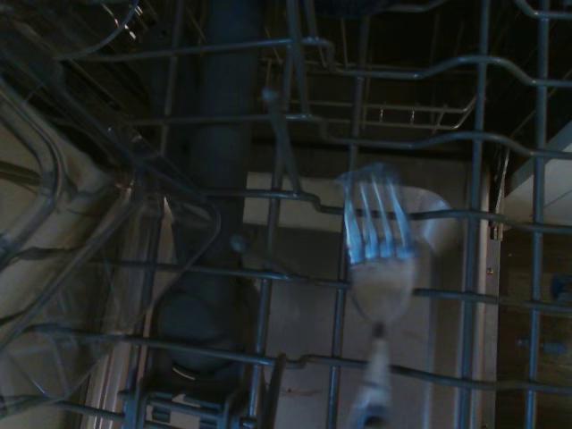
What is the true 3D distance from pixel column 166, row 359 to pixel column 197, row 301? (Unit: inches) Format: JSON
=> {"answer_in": 1.3}
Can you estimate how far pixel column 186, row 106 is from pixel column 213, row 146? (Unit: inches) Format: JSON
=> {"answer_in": 1.3}
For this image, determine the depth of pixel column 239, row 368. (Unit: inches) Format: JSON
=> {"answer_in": 9.2}
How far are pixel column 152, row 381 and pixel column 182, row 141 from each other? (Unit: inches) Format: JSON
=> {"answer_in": 4.3}
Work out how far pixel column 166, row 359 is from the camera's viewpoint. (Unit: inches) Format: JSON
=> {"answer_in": 9.4}
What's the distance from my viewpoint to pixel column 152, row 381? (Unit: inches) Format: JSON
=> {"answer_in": 9.2}
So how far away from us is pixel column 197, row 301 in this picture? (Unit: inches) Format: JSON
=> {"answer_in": 9.0}
